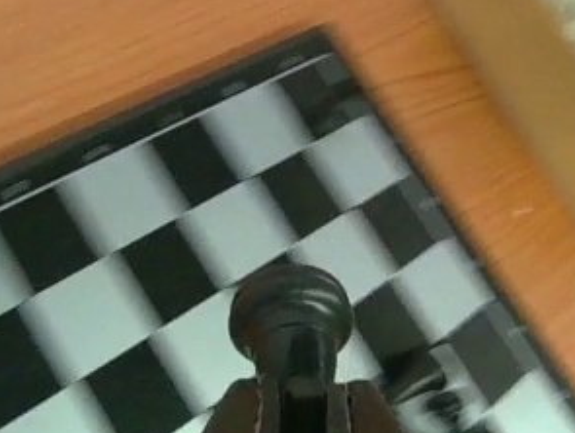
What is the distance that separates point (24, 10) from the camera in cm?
30.6

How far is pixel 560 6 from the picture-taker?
40.8cm

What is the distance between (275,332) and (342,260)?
204mm

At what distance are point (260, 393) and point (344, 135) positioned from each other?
0.790ft

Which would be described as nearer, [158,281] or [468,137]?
[158,281]

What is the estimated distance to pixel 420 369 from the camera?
11.24 inches

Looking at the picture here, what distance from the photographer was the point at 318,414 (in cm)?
8.7

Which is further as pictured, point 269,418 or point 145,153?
point 145,153

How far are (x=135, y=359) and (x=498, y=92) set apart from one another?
230 mm

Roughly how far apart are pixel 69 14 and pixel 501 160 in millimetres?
213

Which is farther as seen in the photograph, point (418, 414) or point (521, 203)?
point (521, 203)

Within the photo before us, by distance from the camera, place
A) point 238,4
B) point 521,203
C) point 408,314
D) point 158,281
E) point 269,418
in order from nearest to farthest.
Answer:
point 269,418 < point 158,281 < point 408,314 < point 238,4 < point 521,203

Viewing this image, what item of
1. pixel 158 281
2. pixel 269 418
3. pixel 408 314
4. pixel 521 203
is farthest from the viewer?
pixel 521 203

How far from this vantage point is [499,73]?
0.379 metres

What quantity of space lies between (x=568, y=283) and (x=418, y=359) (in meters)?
0.114

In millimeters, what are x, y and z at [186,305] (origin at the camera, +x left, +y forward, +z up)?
(36, 275, -31)

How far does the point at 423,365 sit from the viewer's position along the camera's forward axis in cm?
28.6

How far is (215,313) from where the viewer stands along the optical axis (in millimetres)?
279

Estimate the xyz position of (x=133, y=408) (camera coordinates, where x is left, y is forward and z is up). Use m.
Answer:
(0.051, 0.258, -0.063)

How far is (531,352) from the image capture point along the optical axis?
0.324m

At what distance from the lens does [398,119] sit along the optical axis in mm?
358

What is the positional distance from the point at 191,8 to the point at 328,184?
0.102 metres

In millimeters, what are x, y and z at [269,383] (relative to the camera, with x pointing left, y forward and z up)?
(2, 93, -20)
